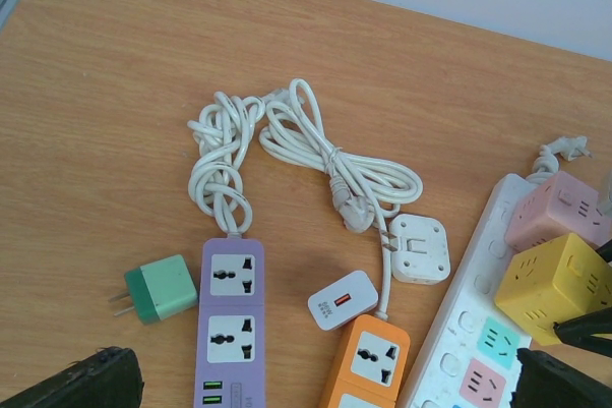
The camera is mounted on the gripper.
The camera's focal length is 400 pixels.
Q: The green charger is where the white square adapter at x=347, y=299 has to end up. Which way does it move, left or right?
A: left
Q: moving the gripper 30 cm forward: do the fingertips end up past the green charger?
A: Yes.
